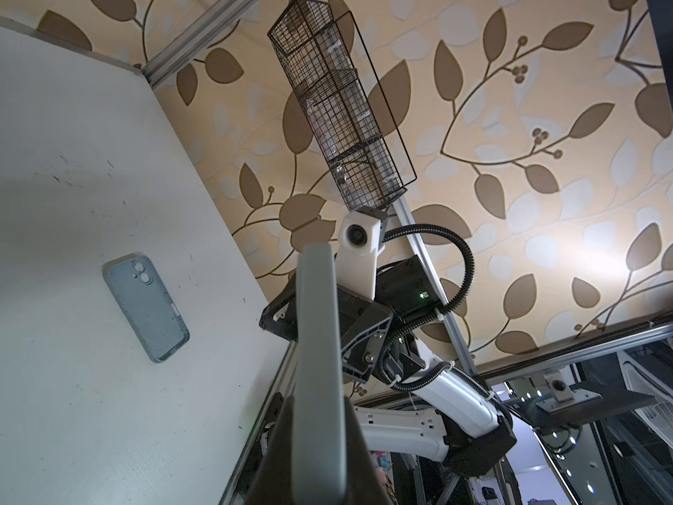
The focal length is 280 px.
Prompt: Estimate the true distance between point (239, 38) and point (267, 391). Report lengths in centimeters. Round it. Return JSON.
Response: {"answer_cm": 75}

Prompt: Estimate the true distance between point (148, 409) and point (197, 359). Report lengths in centimeters. Round it. Return JSON.
Response: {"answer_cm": 11}

Prompt: Estimate the true distance between point (570, 356) and point (425, 285). Report lengths in centimeters. Round it. Return JSON.
Response: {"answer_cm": 61}

Prompt: Depth of point (267, 391) from the viewer? Report lengths in centimeters. Round it. Return JSON.
Response: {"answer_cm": 60}

Prompt: Does point (322, 39) appear closer to the camera than point (570, 356) in this picture? Return JSON.
Response: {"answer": true}

Prompt: Give the depth of point (425, 285) relative to the camera. Report lengths in centimeters. Round it. Return JSON.
Response: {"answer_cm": 35}

Prompt: What's the distance to point (148, 409) from the camera position? Report lengths in centimeters. Round it. Return JSON.
Response: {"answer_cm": 36}

